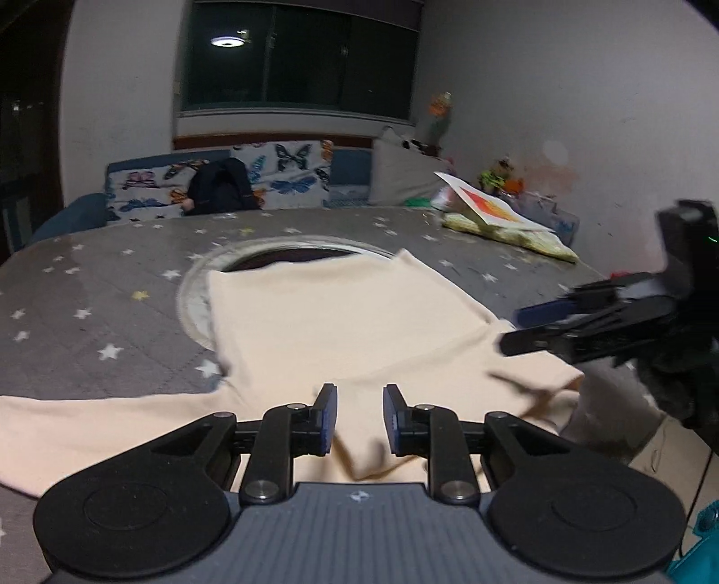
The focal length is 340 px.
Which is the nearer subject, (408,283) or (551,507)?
(551,507)

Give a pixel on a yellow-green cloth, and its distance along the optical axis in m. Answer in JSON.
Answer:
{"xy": [516, 234], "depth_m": 0.625}

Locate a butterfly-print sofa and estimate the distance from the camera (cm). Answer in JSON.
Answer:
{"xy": [268, 179], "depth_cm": 172.3}

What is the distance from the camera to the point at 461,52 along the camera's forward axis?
2.004 metres

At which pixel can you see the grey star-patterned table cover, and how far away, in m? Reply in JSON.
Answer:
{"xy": [90, 291], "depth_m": 0.322}

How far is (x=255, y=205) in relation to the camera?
59.58 inches

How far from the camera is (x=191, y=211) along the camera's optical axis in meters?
1.365

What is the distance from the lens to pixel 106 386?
207mm

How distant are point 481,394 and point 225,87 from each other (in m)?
2.845

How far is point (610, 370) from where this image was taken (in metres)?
0.292

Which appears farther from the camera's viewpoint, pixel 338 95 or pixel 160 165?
pixel 338 95

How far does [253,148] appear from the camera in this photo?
166.9 centimetres

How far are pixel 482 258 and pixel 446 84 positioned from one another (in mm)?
2551

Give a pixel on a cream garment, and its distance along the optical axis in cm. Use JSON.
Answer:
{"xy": [342, 332], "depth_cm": 30.4}

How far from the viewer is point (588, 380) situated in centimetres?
27.4

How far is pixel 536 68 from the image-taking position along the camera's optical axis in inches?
58.80

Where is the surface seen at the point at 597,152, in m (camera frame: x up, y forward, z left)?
(0.860, 1.331, -1.301)

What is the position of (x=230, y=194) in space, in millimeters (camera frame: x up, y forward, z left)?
(534, 1413, 600)

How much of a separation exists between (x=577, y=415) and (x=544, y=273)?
13.84 inches

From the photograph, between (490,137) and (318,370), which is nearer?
(318,370)

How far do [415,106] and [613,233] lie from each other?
216.3 cm

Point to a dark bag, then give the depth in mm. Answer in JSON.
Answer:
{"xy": [220, 186], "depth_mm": 1375}
